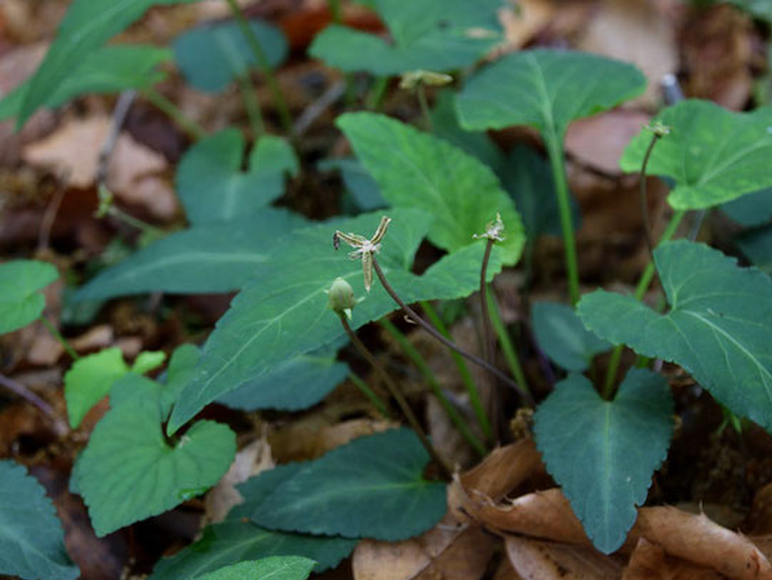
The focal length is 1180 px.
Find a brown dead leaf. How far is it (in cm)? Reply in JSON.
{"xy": [123, 166], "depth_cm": 40.5}
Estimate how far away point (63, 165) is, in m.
0.410
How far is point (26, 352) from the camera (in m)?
0.341
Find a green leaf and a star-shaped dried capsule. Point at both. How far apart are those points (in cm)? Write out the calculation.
Green leaf: at (303, 302), depth ≈ 24.3 cm
Star-shaped dried capsule: at (364, 247), depth ≈ 22.6 cm
Difference across the image ≈ 1.7 cm
Depth difference = 24.3 - 22.6 = 1.7 cm
Distance = √(difference across the image² + depth difference²) = √(1.7² + 1.7²) = 2.4 cm
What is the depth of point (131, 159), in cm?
40.9
